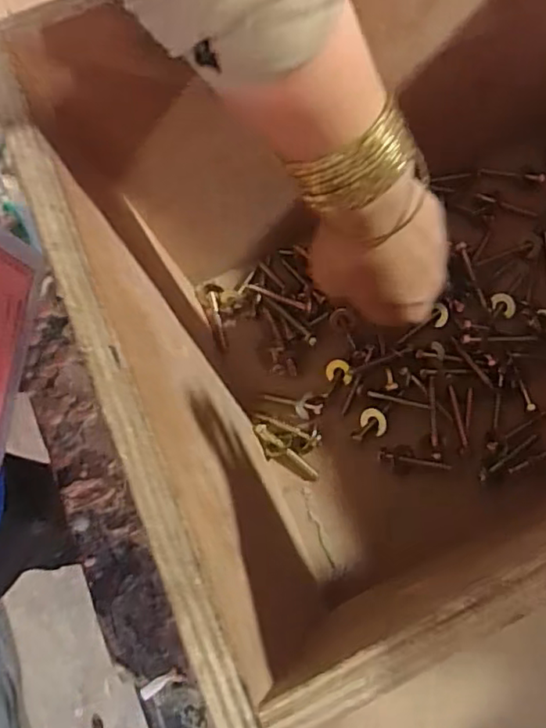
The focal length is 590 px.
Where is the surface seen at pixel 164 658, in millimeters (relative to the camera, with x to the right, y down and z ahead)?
(-63, 183, 395)

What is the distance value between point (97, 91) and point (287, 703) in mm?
243

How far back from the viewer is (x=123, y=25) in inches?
9.57

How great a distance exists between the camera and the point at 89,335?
0.19m

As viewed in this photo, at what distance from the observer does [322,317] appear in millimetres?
415

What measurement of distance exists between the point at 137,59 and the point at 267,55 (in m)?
0.09

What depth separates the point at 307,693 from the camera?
0.15 meters

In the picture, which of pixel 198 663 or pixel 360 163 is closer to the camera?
pixel 198 663

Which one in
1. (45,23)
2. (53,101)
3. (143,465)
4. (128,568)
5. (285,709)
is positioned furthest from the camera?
(128,568)

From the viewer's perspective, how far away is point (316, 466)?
0.39 m

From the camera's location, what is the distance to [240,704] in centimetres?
15.6

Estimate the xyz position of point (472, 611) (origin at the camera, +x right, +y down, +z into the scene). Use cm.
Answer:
(5.3, 6.5, 15.1)

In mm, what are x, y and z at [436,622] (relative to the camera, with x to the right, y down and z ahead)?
(43, 67, 152)

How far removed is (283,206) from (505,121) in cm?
17.4

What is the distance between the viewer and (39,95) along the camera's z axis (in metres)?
0.26

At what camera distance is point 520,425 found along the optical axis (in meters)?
0.37

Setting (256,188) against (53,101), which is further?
(256,188)

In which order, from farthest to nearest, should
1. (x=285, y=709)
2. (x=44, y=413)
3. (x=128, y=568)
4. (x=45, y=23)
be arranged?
(x=44, y=413) > (x=128, y=568) > (x=45, y=23) > (x=285, y=709)

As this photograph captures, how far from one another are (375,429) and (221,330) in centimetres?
13.0

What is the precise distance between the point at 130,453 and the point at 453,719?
0.29 meters

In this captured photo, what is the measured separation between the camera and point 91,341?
0.19 metres

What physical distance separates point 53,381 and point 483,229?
33.2 centimetres

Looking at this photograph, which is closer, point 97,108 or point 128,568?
point 97,108
